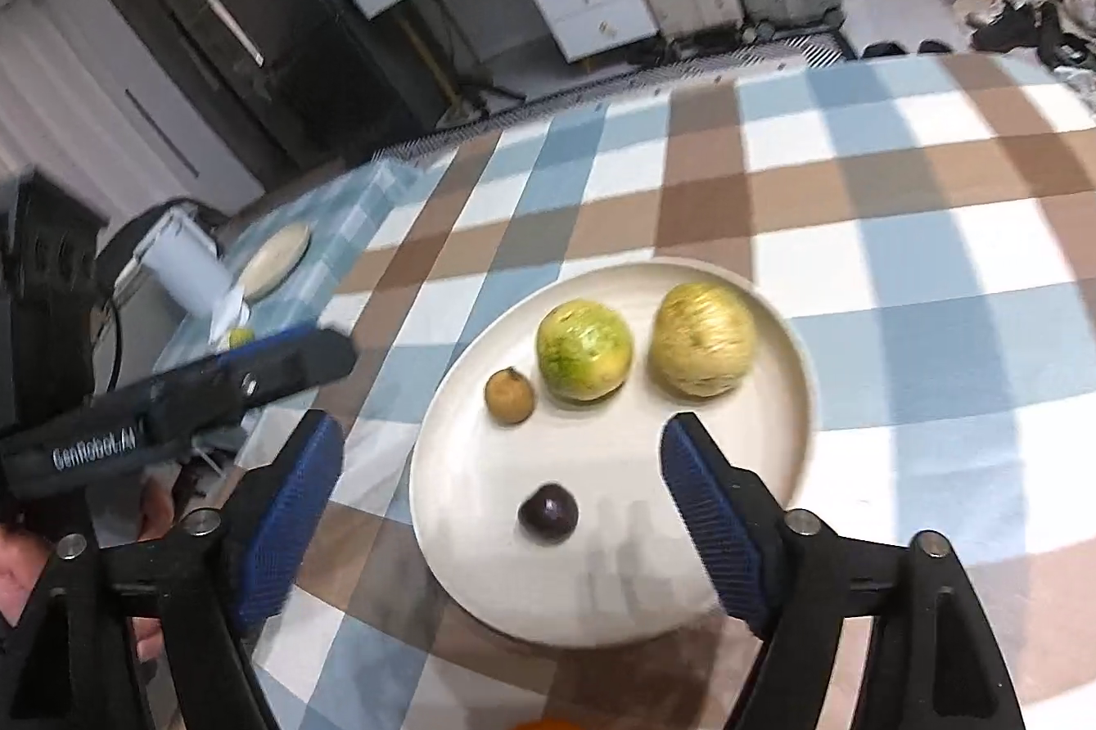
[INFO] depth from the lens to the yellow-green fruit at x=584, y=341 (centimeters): 23.6
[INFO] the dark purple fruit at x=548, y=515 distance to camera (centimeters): 20.7
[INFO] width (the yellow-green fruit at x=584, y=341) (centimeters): 4.8
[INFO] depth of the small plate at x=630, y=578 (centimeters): 18.6
